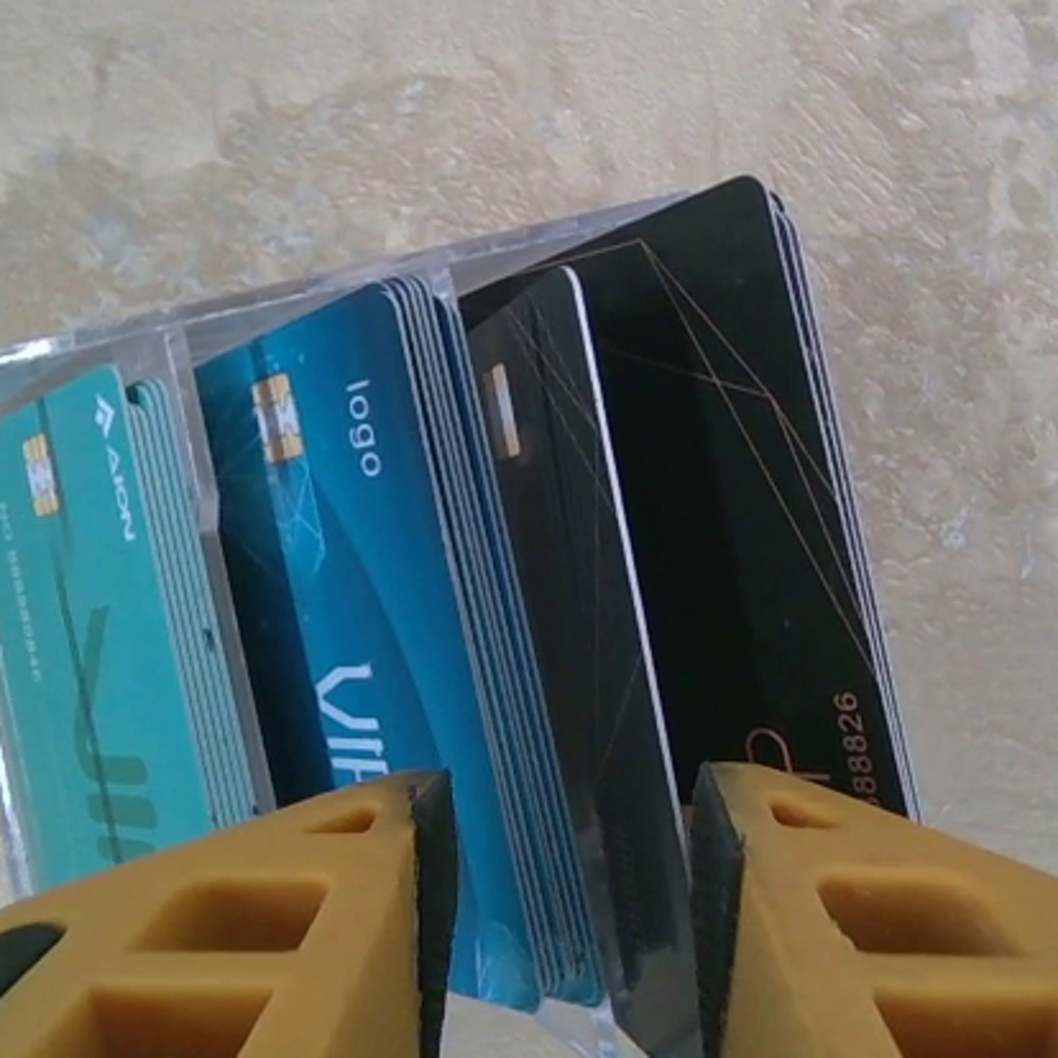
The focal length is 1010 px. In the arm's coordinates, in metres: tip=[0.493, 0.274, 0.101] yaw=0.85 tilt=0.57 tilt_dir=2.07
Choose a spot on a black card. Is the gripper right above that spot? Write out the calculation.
Black card: at (589, 660)
Spot straight below the gripper: (532, 752)
Offset right in the image ≈ 0.006 m
Offset up in the image ≈ 0.010 m
Image right, in the arm's axes = (cos(yaw), sin(yaw)) = (cos(0.85), sin(0.85)) = (0.660, 0.751)
Image up, in the arm's axes = (-sin(yaw), cos(yaw)) = (-0.751, 0.660)
Move = offset right * image right + offset up * image up = 0.006 * (0.660, 0.751) + 0.010 * (-0.751, 0.660) = (-0.004, 0.011) m
New position = tip + move = (0.493, 0.274) + (-0.004, 0.011) = (0.489, 0.285) m
Distance to move = sqrt((-0.004)^2 + 0.011^2) = 0.012 m
Lined up (within 0.02 m)? 0.012 < 0.02, so yes
